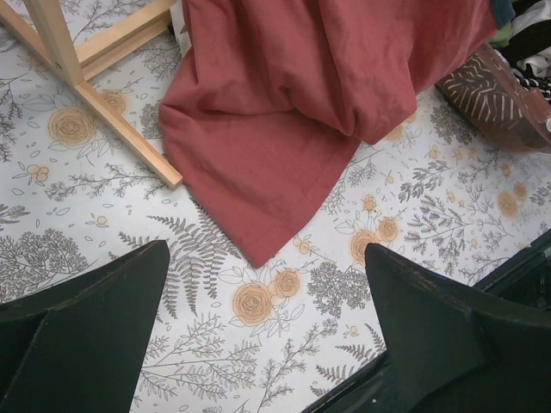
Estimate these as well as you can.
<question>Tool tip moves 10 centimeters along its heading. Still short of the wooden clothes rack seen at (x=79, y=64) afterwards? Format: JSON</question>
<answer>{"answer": true}</answer>
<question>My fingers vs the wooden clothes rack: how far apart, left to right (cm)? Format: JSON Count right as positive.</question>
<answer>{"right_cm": -15.8}</answer>
